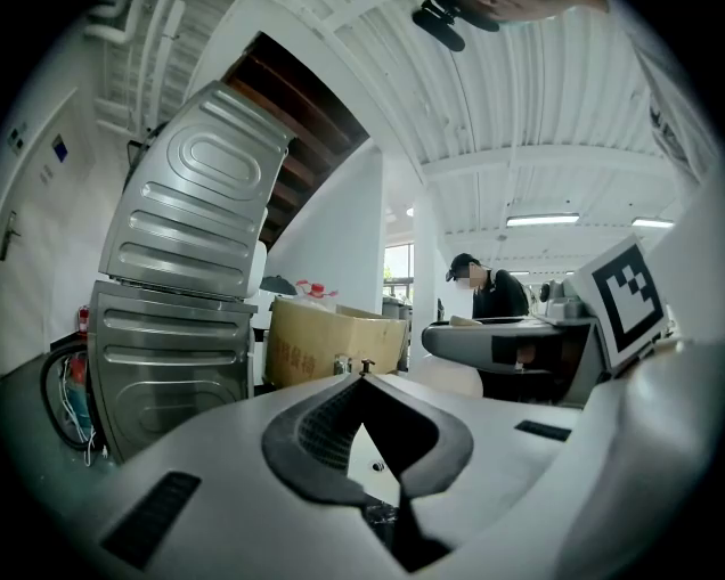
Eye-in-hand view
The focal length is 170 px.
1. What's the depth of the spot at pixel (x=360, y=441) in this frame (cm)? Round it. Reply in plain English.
From the lens, the spot at pixel (x=360, y=441) is about 34 centimeters away.
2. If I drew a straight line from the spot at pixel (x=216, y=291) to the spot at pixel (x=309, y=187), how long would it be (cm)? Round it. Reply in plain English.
The Euclidean distance from the spot at pixel (x=216, y=291) to the spot at pixel (x=309, y=187) measures 158 centimeters.
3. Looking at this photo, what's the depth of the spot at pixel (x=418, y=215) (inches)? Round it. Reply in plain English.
The spot at pixel (x=418, y=215) lies at roughly 80 inches from the camera.
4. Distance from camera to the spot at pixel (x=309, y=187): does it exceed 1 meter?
Yes.
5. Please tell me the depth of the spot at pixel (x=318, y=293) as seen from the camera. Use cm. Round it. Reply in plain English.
The depth of the spot at pixel (x=318, y=293) is 83 centimeters.
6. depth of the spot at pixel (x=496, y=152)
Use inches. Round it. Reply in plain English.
Along the camera's viewing axis, the spot at pixel (x=496, y=152) is 50 inches out.
